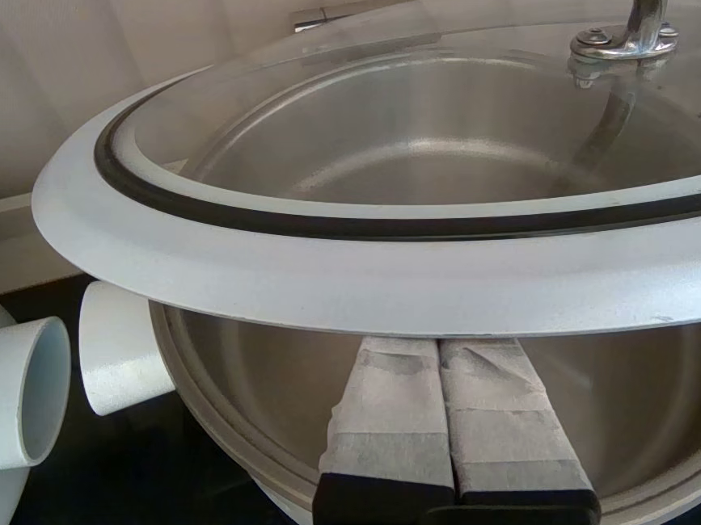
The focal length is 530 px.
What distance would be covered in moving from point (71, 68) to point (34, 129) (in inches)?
2.45

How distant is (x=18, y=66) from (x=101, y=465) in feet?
0.940

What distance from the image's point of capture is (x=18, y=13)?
0.372 m

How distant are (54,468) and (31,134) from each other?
262 millimetres

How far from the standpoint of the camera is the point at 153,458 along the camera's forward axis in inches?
12.35

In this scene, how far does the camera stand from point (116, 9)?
384 millimetres

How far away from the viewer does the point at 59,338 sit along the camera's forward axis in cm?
28.9

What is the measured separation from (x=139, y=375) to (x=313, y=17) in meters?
0.299

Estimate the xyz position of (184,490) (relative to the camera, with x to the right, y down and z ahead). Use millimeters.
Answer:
(-93, 129, 300)

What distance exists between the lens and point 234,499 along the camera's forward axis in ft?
0.966

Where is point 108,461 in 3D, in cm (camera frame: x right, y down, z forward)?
(-14.1, 11.7, 31.5)

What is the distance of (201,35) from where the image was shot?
0.408m

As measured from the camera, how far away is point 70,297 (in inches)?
15.42

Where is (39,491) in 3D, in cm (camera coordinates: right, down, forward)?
(-17.6, 13.0, 30.6)

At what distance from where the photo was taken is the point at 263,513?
289 millimetres

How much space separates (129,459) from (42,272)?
0.586 ft

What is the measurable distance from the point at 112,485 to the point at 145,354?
0.104 m

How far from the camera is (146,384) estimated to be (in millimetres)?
257
